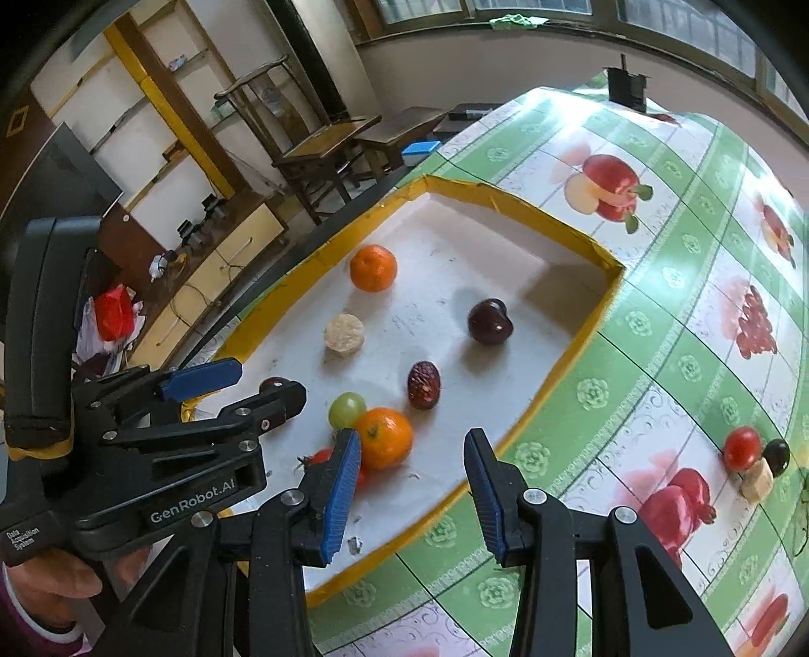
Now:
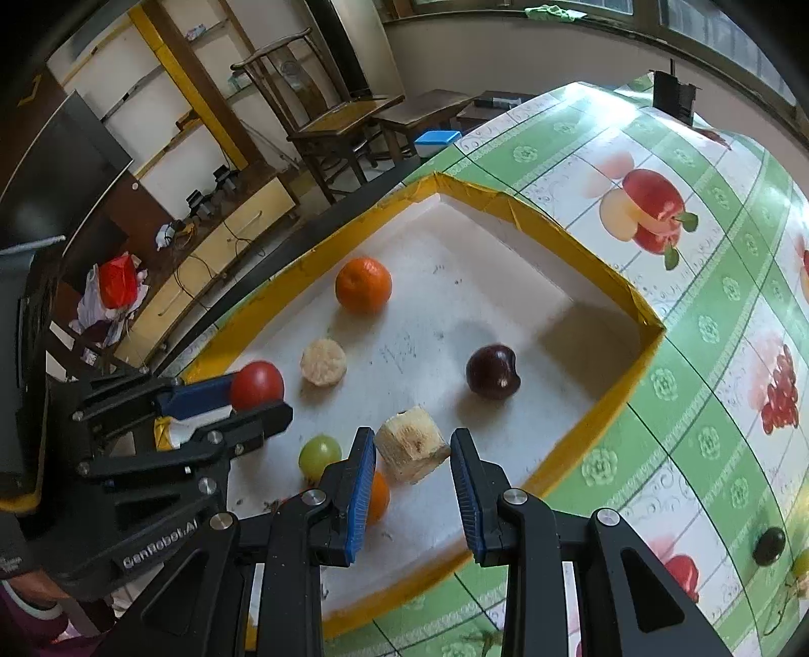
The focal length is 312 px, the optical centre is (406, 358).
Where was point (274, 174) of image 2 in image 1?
[261, 200]
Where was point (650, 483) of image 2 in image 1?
[642, 404]
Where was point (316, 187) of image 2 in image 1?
[302, 210]
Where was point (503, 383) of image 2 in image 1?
[499, 327]
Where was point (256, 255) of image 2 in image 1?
[249, 281]
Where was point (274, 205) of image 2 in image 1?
[263, 230]
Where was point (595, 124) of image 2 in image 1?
[557, 122]
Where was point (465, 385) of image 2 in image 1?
[467, 338]
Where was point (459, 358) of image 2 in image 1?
[461, 317]
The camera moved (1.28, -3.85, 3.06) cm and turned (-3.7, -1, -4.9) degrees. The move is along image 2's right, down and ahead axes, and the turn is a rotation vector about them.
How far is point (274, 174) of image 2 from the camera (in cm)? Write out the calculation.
In image 1: (261, 200)
Lens distortion: too large to triangulate
Depth by eye: about 129.0 cm
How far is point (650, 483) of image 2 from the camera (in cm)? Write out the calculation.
In image 1: (642, 404)
Lens distortion: too large to triangulate
Depth by eye: about 12.6 cm
